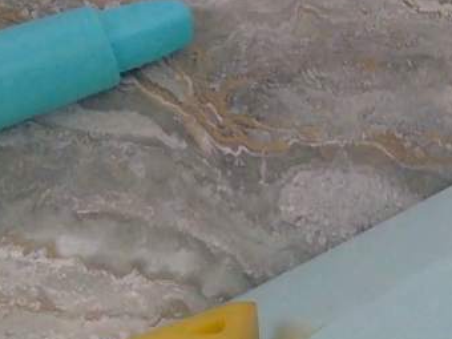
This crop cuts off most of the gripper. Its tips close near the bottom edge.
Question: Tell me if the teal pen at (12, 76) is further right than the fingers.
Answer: No.

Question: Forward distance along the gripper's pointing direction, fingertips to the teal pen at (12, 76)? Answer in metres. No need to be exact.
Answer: 0.10 m.

